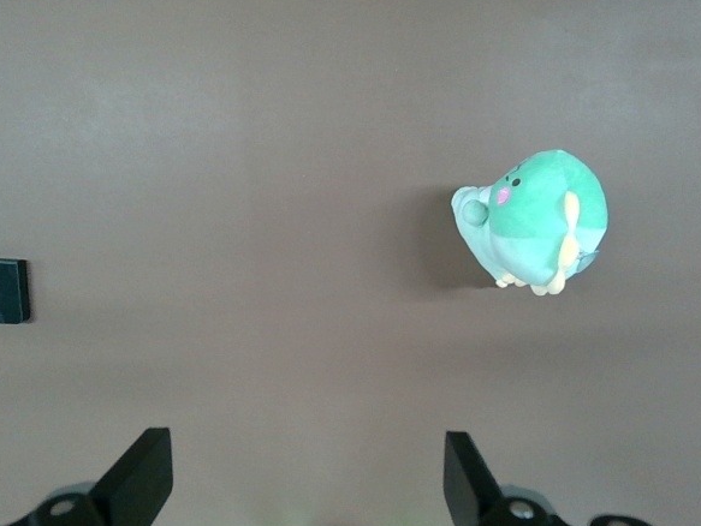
how far the spot at pixel 515,94 from the spot at pixel 384,117
Give it in mm. A rough figure will do.
Answer: 159
camera to the spot at pixel 515,94 distance pls
Give it in mm. A rough figure will do.
Answer: 562
Is the spot at pixel 319,7 at less than 430 millimetres from the camera? (Y/N)
Answer: N
How much distance separates the camera from the spot at pixel 384,117 (mm)? A rough figure will do.
Answer: 564
Roughly how far is the spot at pixel 95,95 from the spot at pixel 566,316 in the actual scene (mm)? A rough figure will do.
Answer: 654
What's the distance to the spot at pixel 236,292 from the camera position (mm)? A rough figure will do.
Answer: 602
How far off is the spot at pixel 200,111 from whoever took this picture (mm)? A rough figure will do.
Answer: 560
